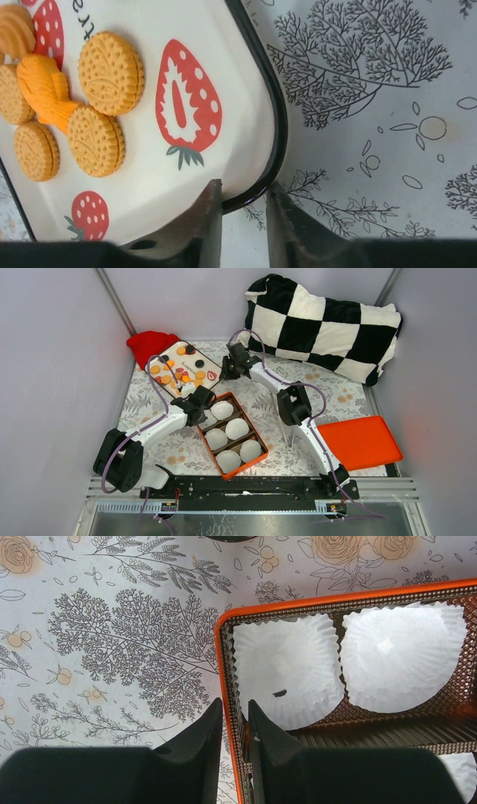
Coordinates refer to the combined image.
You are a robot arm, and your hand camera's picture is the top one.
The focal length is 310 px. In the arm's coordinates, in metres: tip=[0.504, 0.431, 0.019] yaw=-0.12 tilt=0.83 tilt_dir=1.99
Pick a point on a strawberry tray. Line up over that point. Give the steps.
Strawberry tray: pixel (212, 29)
Going straight down, the gripper lands at: (252, 182)
Error right in the picture ~ -0.022 m
Error up in the picture ~ 0.074 m
Picture right, in the arm's axes = (cos(yaw), sin(yaw)) = (cos(-0.12), sin(-0.12)) = (0.993, -0.120)
Picture up, in the arm's axes = (-sin(yaw), cos(yaw)) = (0.120, 0.993)
Move = error right * picture right + error up * picture up = -0.022 * (0.993, -0.120) + 0.074 * (0.120, 0.993) = (-0.013, 0.076) m
Target = tip + move = (0.504, 0.431) + (-0.013, 0.076) = (0.491, 0.507) m
Length of the move = sqrt((-0.013)**2 + 0.076**2) = 0.077 m
Already lined up (within 0.02 m)? 0.077 >= 0.02, so no
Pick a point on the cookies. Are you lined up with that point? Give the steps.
Cookies: pixel (109, 73)
Going straight down, the gripper lands at: (252, 182)
Error right in the picture ~ -0.087 m
Error up in the picture ~ 0.055 m
Picture right, in the arm's axes = (cos(yaw), sin(yaw)) = (cos(-0.12), sin(-0.12)) = (0.993, -0.120)
Picture up, in the arm's axes = (-sin(yaw), cos(yaw)) = (0.120, 0.993)
Move = error right * picture right + error up * picture up = -0.087 * (0.993, -0.120) + 0.055 * (0.120, 0.993) = (-0.080, 0.065) m
Target = tip + move = (0.504, 0.431) + (-0.080, 0.065) = (0.424, 0.496) m
Length of the move = sqrt((-0.080)**2 + 0.065**2) = 0.103 m
Lined up (within 0.02 m)? 0.103 >= 0.02, so no
